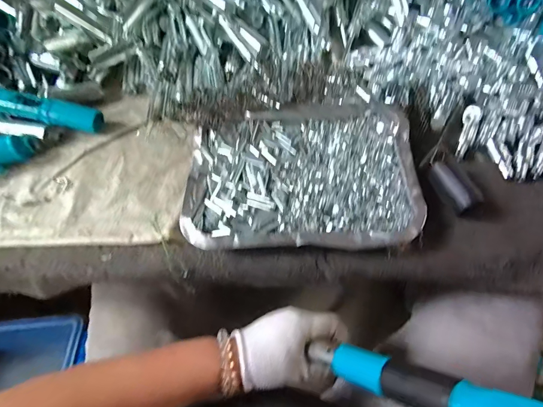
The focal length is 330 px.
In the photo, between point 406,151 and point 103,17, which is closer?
point 406,151

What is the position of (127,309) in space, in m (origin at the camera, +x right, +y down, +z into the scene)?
(-0.183, 0.137, 0.450)

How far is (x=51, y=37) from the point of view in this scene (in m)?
0.480

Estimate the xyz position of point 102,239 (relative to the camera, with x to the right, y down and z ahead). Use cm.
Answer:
(-17.9, 3.9, 37.6)

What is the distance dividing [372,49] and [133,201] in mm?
395

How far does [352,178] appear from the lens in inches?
14.70

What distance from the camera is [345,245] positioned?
333 mm

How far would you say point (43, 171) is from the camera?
0.432 m

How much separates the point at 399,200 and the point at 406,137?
8.5 centimetres

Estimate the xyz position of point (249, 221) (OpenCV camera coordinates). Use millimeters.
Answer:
(-22, 19, 356)

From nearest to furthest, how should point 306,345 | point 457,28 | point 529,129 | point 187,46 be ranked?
1. point 306,345
2. point 529,129
3. point 457,28
4. point 187,46

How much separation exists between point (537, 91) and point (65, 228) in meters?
0.585

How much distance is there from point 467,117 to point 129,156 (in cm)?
42.8

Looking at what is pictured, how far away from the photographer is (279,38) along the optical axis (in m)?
0.497

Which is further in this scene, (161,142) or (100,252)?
(161,142)

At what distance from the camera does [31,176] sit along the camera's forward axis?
1.408 ft

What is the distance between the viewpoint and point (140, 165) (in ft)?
1.392

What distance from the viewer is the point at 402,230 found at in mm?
329

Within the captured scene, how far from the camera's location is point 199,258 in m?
0.358

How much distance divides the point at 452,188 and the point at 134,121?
40.7 centimetres

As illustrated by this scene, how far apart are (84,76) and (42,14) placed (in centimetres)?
8.8

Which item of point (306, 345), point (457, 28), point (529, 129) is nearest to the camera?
point (306, 345)

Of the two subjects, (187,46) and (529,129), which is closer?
(529,129)
